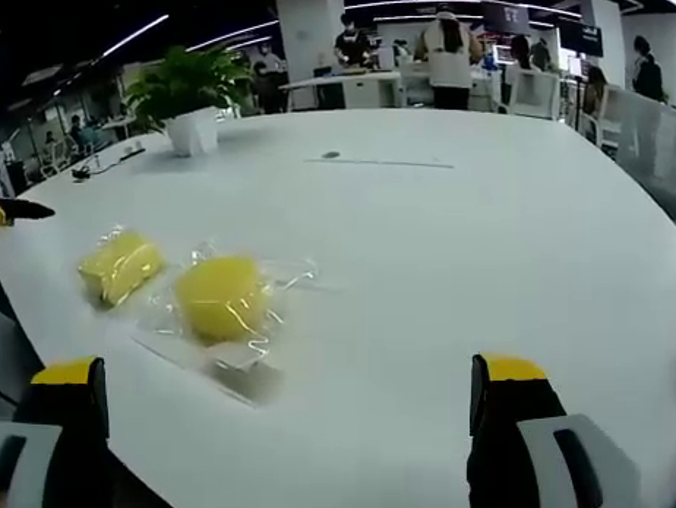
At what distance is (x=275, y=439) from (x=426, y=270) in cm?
20.5

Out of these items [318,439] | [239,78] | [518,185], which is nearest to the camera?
[318,439]

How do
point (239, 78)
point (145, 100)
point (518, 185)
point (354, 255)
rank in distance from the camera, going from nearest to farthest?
point (354, 255) → point (518, 185) → point (145, 100) → point (239, 78)

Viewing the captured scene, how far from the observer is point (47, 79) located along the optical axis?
125.59 inches

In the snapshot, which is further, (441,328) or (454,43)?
(454,43)

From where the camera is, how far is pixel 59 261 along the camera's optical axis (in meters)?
0.364

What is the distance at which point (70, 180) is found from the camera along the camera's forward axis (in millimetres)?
873

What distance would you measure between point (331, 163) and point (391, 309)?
1.292ft

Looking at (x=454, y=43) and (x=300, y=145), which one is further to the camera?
(x=454, y=43)

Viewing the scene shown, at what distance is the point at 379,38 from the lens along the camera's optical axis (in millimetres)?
5252

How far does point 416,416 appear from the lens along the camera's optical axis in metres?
0.177

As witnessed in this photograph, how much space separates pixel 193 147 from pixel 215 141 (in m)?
0.080

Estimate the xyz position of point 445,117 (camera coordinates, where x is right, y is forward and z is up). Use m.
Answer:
(0.346, 0.845, 0.405)

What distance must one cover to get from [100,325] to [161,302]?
3.10 inches

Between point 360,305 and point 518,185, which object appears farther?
point 518,185

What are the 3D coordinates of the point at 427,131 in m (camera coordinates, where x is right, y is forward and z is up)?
(0.240, 0.726, 0.307)

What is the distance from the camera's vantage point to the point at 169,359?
22.2cm

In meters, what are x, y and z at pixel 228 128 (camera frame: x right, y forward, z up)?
(-0.415, 1.070, 0.489)

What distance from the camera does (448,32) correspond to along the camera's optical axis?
1953 mm

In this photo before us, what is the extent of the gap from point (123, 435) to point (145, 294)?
0.574 ft

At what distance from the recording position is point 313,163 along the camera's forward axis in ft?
1.938

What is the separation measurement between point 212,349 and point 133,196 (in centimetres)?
52.8

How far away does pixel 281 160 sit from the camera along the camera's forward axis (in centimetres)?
62.9
